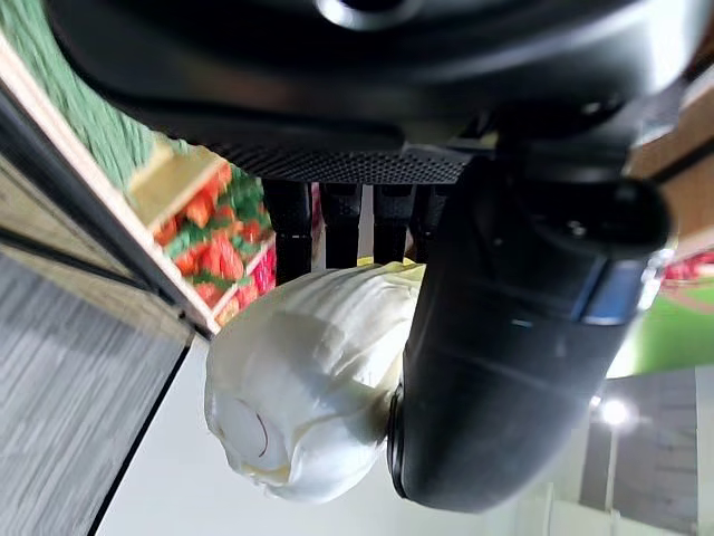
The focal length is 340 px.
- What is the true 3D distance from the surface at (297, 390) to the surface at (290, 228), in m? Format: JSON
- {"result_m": 0.07}
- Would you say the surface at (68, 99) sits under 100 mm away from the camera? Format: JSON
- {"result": false}
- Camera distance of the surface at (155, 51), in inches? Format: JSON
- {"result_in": 2}
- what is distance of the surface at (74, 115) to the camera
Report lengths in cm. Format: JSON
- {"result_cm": 25}
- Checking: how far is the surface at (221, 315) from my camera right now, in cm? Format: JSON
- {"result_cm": 78}
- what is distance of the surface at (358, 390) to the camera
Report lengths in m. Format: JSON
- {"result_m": 0.10}
